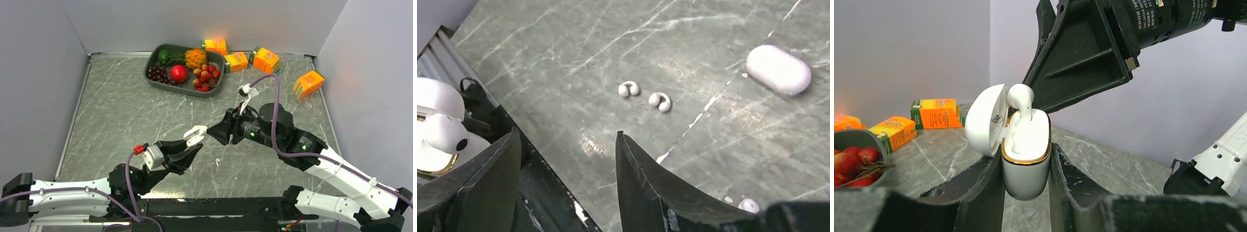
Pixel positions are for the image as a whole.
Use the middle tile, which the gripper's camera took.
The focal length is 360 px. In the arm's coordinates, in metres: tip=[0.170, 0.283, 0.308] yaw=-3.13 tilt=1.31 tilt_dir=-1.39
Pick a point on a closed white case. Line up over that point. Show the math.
Closed white case: pixel (779, 70)
Where the gripper would land: (719, 201)
Offset right in the picture: about 0.082 m
Offset up in the picture: about 0.127 m
Picture right, in the arm's axes = (cos(yaw), sin(yaw)) = (cos(-3.13), sin(-3.13)) = (-1.000, -0.012)
Picture up, in the arm's axes = (-sin(yaw), cos(yaw)) = (0.012, -1.000)
Move = offset right * picture right + offset up * picture up = 0.082 * (-1.000, -0.012) + 0.127 * (0.012, -1.000) = (-0.080, -0.128) m
Target = tip + move = (0.170, 0.283) + (-0.080, -0.128) = (0.090, 0.155) m
Length of the move = sqrt((-0.080)^2 + (-0.128)^2) = 0.151 m
Lined up before moving (within 0.02 m)? 0.151 >= 0.02, so no
